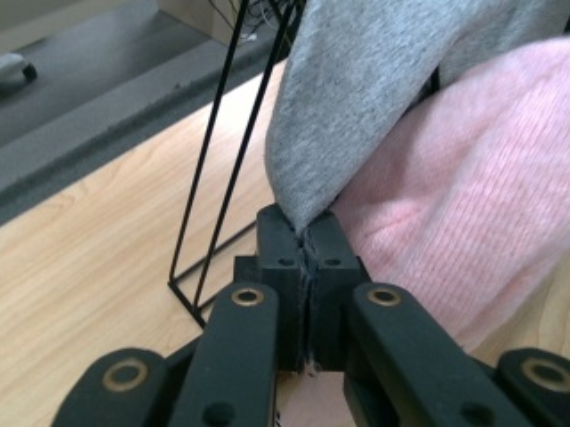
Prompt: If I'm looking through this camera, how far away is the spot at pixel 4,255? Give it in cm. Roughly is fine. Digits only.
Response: 29

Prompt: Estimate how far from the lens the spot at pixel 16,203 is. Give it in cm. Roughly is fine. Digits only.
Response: 108

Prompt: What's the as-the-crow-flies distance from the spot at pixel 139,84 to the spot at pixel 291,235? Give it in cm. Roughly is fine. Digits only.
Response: 152

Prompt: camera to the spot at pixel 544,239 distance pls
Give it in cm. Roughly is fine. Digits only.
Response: 9

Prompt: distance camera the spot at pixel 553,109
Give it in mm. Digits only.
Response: 98

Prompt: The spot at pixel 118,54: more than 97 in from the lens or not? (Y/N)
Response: N

